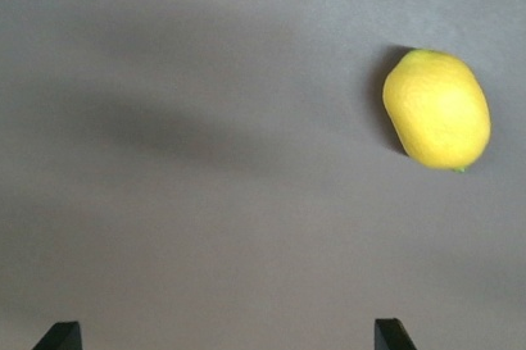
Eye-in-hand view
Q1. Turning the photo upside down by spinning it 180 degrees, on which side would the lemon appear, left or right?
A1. left

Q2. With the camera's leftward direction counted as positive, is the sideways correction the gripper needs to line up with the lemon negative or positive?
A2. negative

